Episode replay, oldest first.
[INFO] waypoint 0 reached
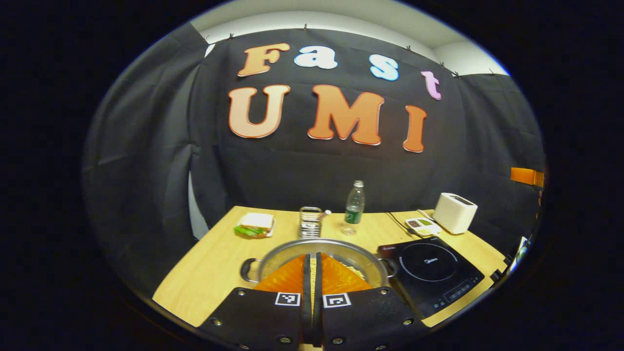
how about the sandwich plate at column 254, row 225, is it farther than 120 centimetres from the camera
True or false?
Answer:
False
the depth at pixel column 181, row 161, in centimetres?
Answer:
Approx. 62.7 centimetres
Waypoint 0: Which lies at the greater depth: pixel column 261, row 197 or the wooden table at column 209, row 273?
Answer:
Pixel column 261, row 197
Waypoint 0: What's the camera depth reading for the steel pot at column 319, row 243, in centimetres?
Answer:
Approx. 38.1 centimetres
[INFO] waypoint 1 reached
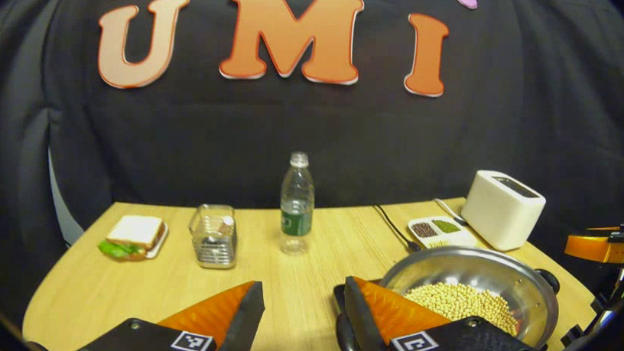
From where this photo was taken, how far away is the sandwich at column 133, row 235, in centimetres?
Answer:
Approx. 39.2 centimetres
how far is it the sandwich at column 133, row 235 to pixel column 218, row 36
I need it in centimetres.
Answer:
Approx. 58.4 centimetres
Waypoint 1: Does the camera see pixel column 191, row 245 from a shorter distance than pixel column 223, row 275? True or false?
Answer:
False
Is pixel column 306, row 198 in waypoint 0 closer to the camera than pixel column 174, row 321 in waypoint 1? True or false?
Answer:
False
